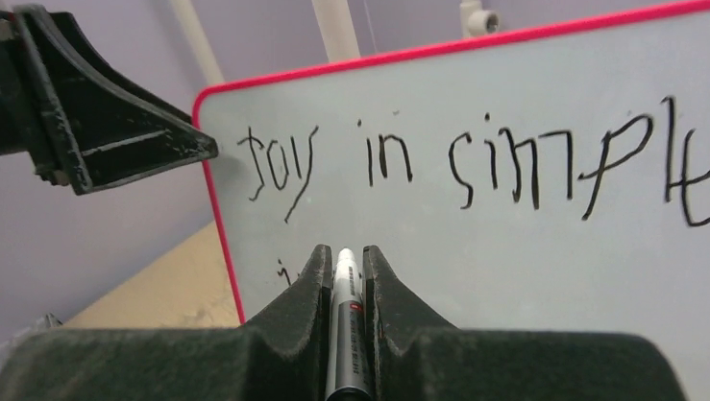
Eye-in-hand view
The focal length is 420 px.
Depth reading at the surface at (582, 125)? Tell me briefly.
0.21 metres from the camera.
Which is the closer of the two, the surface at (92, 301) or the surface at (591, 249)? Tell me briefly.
The surface at (591, 249), it seems.
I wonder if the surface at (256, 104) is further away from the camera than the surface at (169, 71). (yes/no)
no
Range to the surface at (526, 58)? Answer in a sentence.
The surface at (526, 58) sits about 0.22 metres away.
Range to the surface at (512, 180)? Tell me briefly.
About 0.24 metres from the camera.
